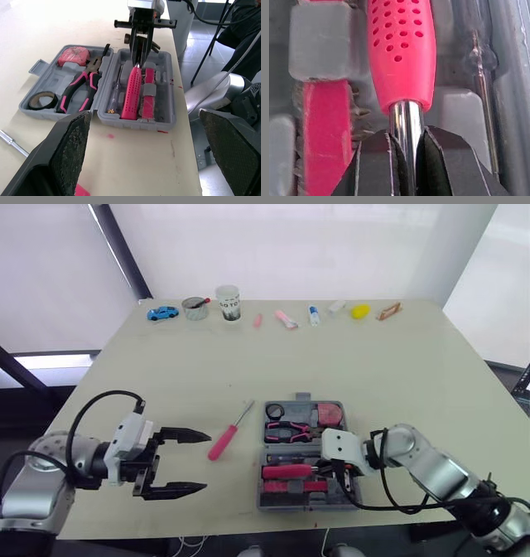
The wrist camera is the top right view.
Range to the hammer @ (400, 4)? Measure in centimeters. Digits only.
11.4

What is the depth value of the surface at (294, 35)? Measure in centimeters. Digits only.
12.3

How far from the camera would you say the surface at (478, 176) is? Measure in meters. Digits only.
0.068

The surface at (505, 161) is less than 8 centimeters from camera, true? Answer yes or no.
No

